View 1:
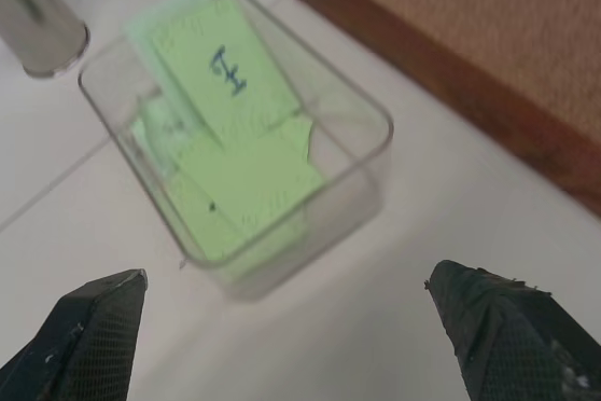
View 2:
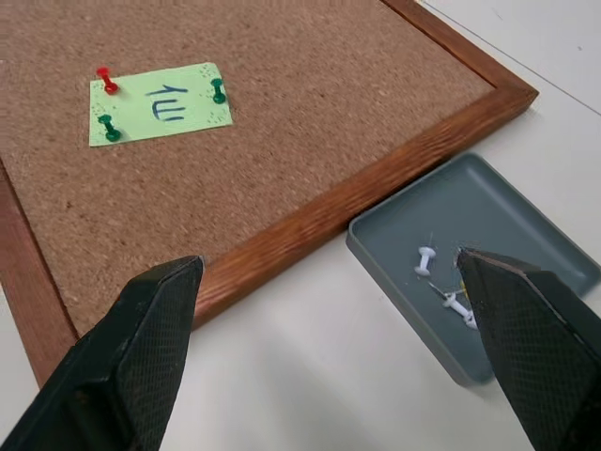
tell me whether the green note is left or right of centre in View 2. Left.
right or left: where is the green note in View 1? Left.
